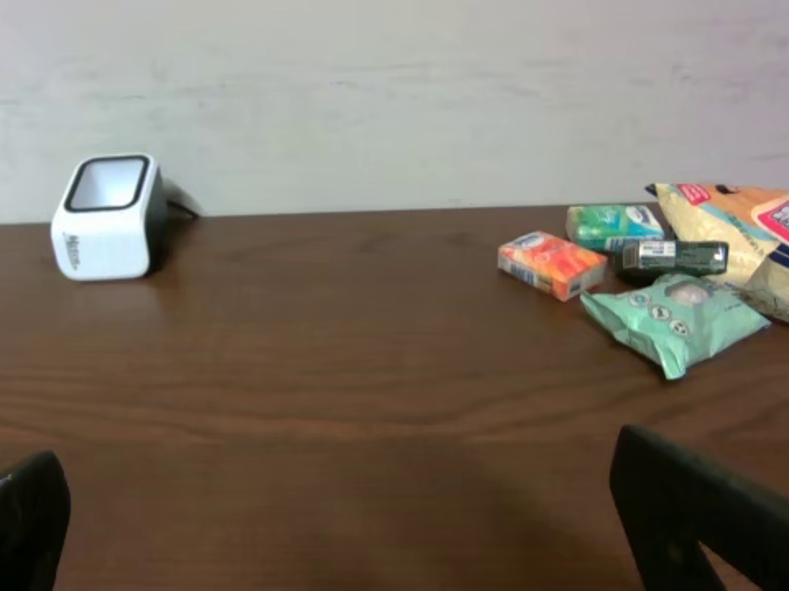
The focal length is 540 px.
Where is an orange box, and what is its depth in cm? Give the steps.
Location: (551, 263)
Opposite edges: (504, 246), (597, 284)
Apparent size = √((597 - 504)² + (284 - 246)²) = 100 px
Actual size ≈ 7.9 cm
Depth = focal length × actual size / apparent size = 540 × 7.9 / 100 = 42.7 cm
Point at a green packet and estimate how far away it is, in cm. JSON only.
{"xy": [679, 319], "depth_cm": 35.3}
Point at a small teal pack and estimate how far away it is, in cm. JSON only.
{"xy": [602, 227], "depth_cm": 47.4}
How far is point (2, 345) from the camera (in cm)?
42.7
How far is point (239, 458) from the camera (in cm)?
31.4
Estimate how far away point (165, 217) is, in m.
0.572
